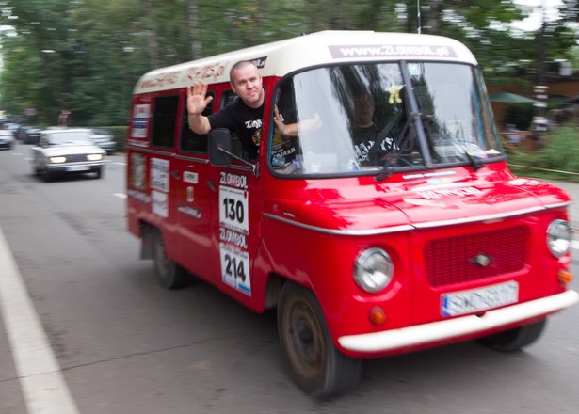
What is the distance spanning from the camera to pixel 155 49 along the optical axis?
3225 cm

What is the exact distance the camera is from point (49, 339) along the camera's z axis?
535 cm

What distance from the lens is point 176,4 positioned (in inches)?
1227

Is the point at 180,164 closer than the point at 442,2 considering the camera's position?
Yes

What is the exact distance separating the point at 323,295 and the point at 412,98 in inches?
60.3

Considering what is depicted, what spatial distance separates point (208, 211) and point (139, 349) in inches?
48.1

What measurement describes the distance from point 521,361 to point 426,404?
1.01 metres

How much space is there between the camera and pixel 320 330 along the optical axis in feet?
12.5

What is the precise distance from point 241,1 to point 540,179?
758 inches

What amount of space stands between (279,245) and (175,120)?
2.49m

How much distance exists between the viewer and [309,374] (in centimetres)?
403

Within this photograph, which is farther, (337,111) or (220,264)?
(220,264)

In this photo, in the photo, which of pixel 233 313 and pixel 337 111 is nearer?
pixel 337 111

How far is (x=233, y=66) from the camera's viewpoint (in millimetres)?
4840

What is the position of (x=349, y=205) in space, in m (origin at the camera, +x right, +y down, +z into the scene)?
(0.35, -0.01, 3.72)

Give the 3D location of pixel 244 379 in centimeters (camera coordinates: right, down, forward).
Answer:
(-31, 118, 436)

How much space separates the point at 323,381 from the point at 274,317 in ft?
6.13

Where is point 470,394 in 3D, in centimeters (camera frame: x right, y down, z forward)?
(111, 116, 394)

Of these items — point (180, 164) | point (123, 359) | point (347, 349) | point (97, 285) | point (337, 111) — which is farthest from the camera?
point (97, 285)

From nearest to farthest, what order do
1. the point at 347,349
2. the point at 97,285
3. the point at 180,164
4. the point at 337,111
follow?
1. the point at 347,349
2. the point at 337,111
3. the point at 180,164
4. the point at 97,285

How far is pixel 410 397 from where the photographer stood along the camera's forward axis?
3930 millimetres

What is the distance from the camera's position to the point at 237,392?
13.6ft

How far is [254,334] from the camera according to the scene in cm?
528
